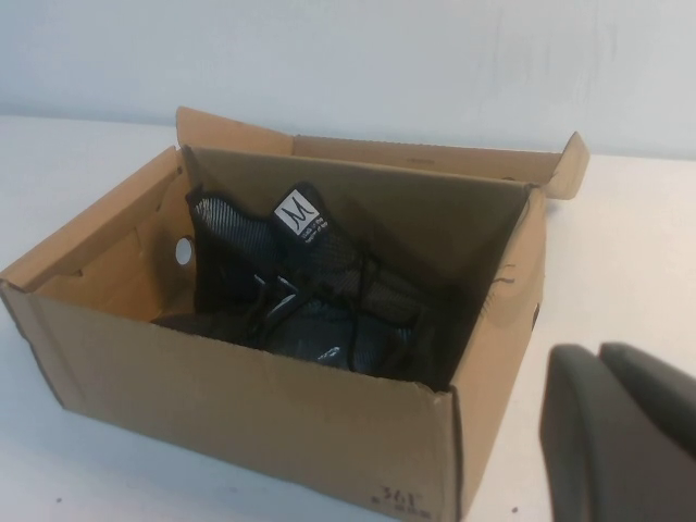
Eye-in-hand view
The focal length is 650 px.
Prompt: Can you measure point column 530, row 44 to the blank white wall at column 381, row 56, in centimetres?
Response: It comes to 16.8cm.

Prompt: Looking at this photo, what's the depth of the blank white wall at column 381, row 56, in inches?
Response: 30.2in from the camera.

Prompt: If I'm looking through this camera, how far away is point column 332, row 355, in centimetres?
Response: Somewhere near 45.3cm.

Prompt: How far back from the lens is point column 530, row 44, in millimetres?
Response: Depth: 699mm.

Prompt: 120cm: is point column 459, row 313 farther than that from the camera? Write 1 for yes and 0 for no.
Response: 0

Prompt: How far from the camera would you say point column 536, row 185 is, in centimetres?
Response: It's about 45.6cm away.

